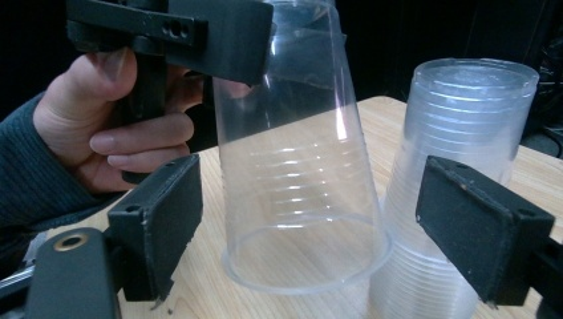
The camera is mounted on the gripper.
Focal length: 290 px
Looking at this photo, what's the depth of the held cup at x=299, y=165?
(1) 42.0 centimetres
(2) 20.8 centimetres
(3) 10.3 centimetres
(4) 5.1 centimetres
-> (3) 10.3 centimetres
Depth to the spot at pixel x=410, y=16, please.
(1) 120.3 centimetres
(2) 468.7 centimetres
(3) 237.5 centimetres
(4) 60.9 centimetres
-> (1) 120.3 centimetres
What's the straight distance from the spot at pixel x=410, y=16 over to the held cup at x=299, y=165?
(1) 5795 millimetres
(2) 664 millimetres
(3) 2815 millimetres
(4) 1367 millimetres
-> (4) 1367 millimetres
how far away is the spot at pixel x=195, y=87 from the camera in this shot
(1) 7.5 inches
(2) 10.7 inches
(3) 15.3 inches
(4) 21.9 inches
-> (1) 7.5 inches
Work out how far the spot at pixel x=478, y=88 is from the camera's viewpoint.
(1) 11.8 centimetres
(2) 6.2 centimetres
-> (1) 11.8 centimetres
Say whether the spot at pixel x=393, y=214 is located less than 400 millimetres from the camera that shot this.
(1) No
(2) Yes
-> (2) Yes
